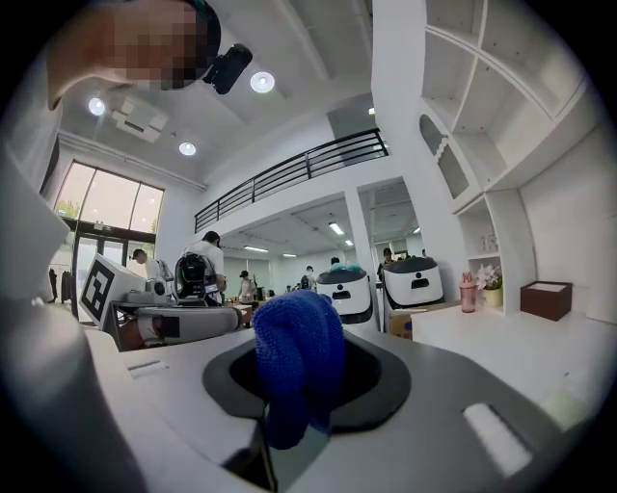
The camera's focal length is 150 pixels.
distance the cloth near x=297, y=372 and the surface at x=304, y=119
4.34 metres
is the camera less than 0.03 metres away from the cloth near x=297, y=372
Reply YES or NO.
NO
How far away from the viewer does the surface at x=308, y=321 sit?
0.06 metres
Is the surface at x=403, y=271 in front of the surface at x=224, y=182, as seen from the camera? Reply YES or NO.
YES
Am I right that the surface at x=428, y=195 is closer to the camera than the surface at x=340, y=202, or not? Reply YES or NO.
YES
